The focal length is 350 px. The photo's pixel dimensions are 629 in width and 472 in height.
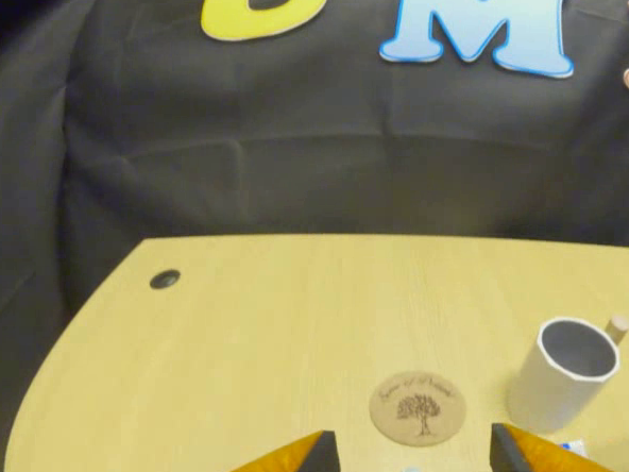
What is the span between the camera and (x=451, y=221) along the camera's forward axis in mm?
708

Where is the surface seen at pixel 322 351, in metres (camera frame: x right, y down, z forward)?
(0.005, 0.159, 0.397)

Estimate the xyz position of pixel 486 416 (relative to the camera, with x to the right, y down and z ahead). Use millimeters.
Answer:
(171, 212, 273)

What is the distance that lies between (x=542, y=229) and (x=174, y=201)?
0.882 metres

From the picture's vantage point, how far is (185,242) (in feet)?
2.364

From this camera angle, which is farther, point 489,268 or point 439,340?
point 489,268

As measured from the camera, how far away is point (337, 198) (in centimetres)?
73.4

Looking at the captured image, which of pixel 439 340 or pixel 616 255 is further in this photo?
pixel 616 255

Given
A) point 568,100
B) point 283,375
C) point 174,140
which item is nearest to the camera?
point 283,375

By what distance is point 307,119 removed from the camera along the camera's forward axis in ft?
2.220

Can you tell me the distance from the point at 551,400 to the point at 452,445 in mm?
112

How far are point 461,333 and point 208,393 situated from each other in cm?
33.5

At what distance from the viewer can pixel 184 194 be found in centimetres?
78.1

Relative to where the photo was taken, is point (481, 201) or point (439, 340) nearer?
point (439, 340)

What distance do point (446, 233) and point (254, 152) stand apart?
473mm

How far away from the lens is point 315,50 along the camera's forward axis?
0.613 metres

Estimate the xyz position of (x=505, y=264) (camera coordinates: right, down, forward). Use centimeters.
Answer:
(34.4, 5.0, 54.6)

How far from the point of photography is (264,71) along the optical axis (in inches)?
25.40

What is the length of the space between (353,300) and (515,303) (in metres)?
0.252

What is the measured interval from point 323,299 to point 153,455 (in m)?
0.341

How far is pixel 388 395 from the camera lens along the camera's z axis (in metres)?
0.318

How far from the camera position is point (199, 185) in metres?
0.769

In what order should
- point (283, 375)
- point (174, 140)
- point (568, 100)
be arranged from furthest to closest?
point (174, 140), point (568, 100), point (283, 375)
